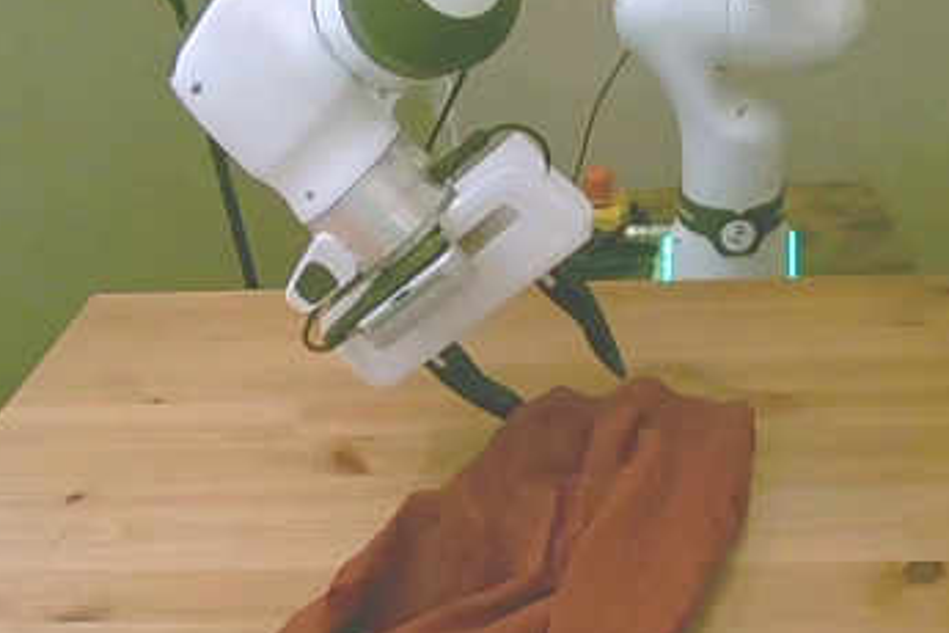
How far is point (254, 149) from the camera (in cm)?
63.6
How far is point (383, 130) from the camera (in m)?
0.66
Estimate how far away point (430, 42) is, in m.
0.59
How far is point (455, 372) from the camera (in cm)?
75.4
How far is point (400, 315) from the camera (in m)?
0.72
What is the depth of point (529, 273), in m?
0.70
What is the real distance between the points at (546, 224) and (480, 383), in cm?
13.7
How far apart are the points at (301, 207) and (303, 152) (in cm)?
3.9
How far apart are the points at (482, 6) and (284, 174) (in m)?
0.16
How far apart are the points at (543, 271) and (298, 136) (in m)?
0.17
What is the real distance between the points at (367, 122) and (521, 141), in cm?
9.3
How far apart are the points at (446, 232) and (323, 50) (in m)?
0.13
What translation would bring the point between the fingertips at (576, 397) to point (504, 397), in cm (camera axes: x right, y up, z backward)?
-5.1, 0.0, -0.3
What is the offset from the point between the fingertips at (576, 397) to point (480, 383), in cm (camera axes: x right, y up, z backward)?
-6.7, 1.0, 1.4
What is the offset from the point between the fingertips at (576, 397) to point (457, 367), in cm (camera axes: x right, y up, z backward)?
-8.2, 2.2, 2.1
